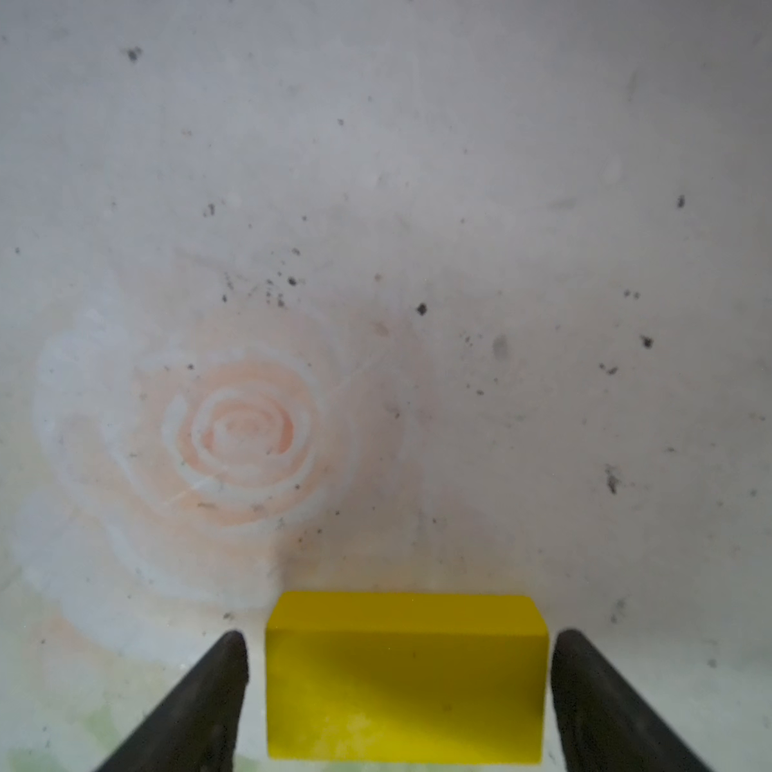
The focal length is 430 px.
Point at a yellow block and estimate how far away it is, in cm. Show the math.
Pixel: (401, 677)
Endpoints: (266, 675), (545, 681)
Apparent size = sqrt((545 - 266)^2 + (681 - 675)^2) = 279 px
Real size ≈ 6.0 cm
Distance from the camera = focal length * real size / apparent size = 430 * 6.0 / 279 = 9.2 cm
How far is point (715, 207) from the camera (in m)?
0.095
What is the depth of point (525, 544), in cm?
10.4
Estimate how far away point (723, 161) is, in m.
0.094
